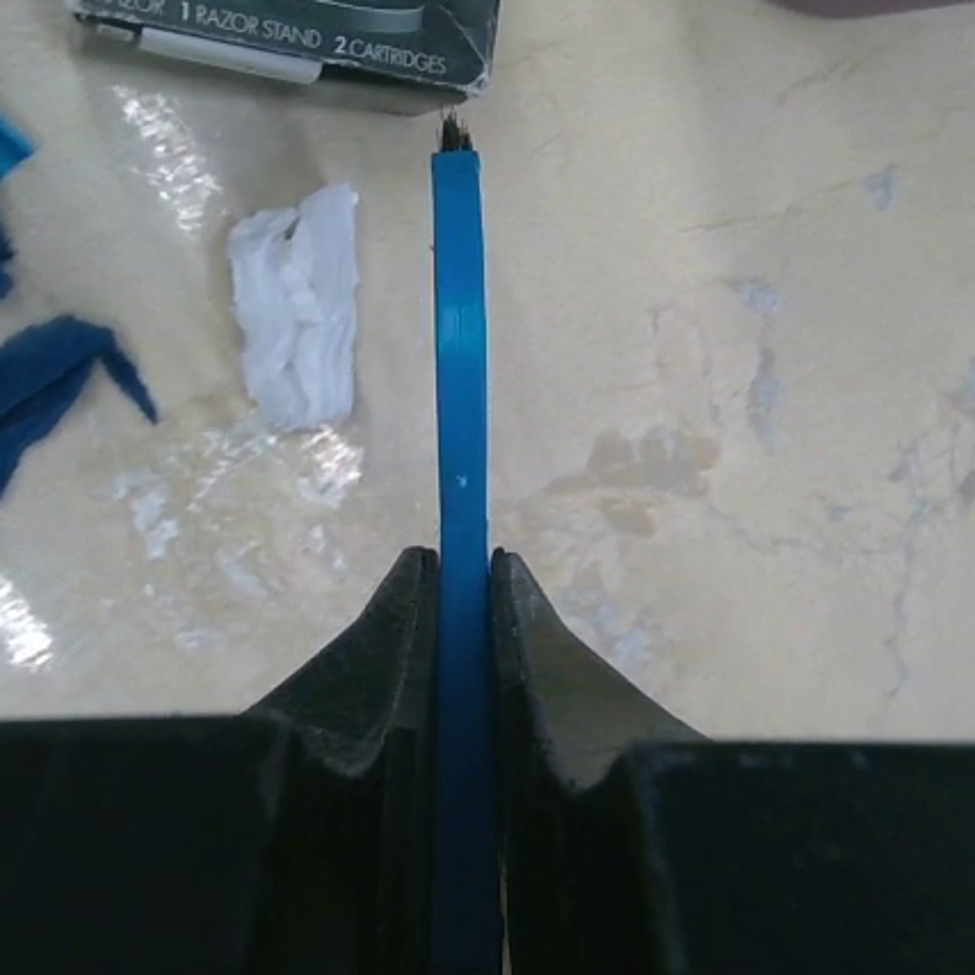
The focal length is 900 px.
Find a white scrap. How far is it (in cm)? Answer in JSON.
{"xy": [291, 254], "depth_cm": 26.6}
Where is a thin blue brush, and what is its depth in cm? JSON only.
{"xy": [453, 871], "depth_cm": 10.8}
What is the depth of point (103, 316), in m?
0.250
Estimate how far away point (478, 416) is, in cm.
13.5
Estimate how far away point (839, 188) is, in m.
0.343
